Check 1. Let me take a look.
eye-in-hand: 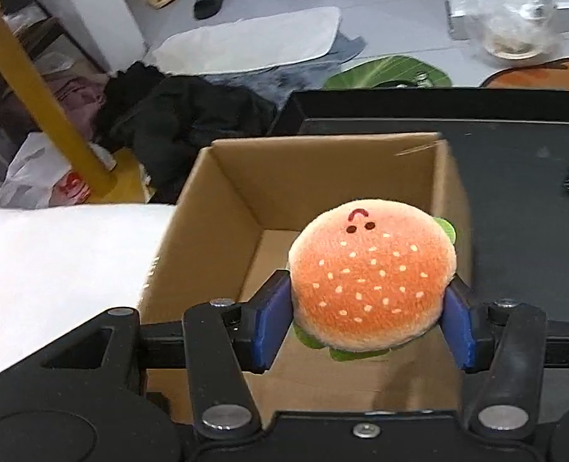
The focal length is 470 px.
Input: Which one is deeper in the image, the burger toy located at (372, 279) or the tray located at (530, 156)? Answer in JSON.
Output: {"estimate": "tray"}
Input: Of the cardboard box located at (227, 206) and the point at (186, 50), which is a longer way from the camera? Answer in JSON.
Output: {"estimate": "point at (186, 50)"}
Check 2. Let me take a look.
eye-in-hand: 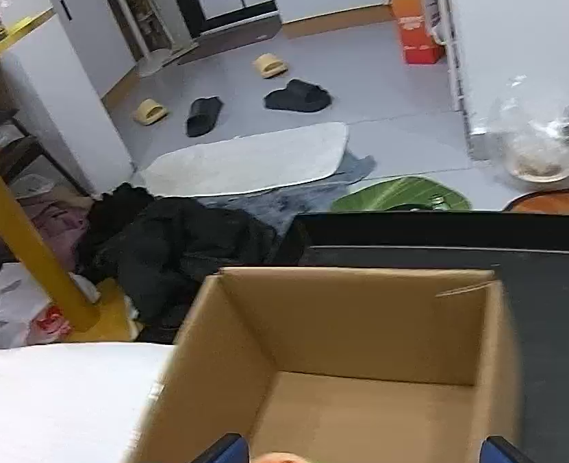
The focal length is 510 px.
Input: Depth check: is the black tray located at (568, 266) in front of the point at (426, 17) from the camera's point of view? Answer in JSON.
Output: {"estimate": true}
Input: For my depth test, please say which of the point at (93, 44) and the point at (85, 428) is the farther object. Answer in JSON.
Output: {"estimate": "point at (93, 44)"}
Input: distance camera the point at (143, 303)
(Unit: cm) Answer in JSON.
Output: {"estimate_cm": 96.0}
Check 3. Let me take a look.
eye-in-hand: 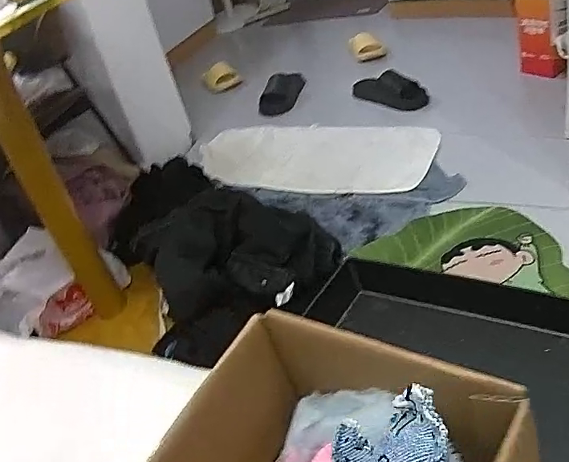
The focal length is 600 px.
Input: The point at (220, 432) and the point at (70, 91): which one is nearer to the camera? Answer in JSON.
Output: {"estimate": "point at (220, 432)"}
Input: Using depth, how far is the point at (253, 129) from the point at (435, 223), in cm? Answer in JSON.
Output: {"estimate_cm": 73.2}
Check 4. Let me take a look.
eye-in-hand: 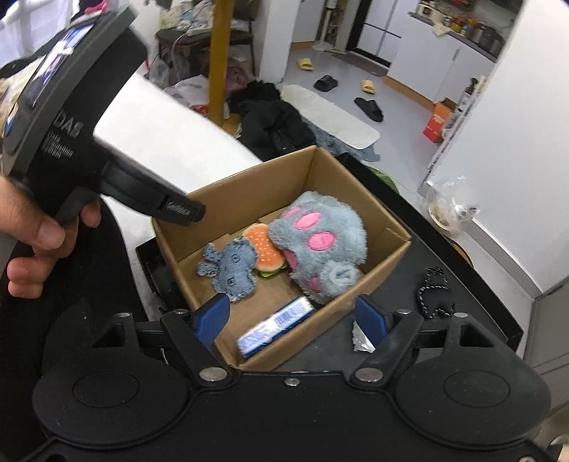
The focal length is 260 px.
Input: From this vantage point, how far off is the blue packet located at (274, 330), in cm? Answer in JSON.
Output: {"estimate_cm": 20.2}
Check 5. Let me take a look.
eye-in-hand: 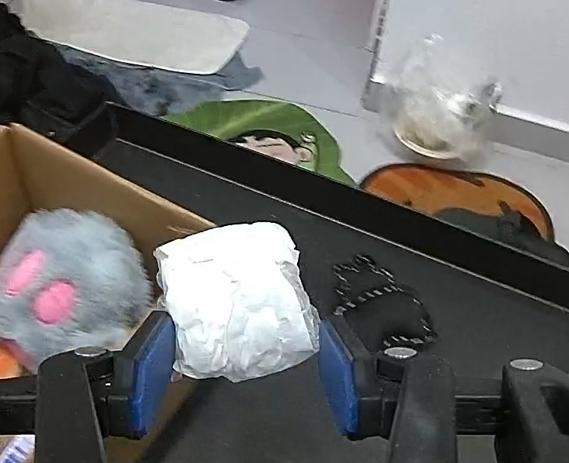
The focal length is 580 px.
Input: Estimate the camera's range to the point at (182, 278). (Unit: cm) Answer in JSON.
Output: {"estimate_cm": 14.0}
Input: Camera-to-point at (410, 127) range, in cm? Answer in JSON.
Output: {"estimate_cm": 113.1}
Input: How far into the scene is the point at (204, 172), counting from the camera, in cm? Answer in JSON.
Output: {"estimate_cm": 42.7}
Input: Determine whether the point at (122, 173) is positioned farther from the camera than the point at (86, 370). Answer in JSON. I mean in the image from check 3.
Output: {"estimate": true}
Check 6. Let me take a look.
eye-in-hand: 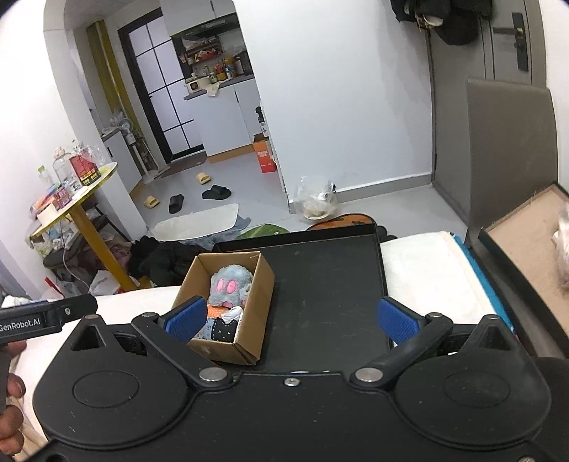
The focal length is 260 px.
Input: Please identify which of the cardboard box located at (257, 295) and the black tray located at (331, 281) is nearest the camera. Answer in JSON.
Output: {"estimate": "cardboard box"}
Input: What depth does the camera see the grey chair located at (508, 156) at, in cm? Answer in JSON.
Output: {"estimate_cm": 44.8}
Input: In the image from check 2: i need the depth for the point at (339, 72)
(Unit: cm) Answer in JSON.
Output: {"estimate_cm": 179.0}
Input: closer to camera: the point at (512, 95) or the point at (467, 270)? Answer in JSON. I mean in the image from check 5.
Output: {"estimate": "point at (467, 270)"}
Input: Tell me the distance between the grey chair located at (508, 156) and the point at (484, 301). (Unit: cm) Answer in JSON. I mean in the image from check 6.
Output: {"estimate_cm": 35.5}
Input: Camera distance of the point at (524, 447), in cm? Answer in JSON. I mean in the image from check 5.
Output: {"estimate_cm": 7.5}
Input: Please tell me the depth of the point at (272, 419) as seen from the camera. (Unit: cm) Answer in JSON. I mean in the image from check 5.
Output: {"estimate_cm": 30.4}
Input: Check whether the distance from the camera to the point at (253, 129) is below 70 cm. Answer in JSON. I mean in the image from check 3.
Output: {"estimate": false}
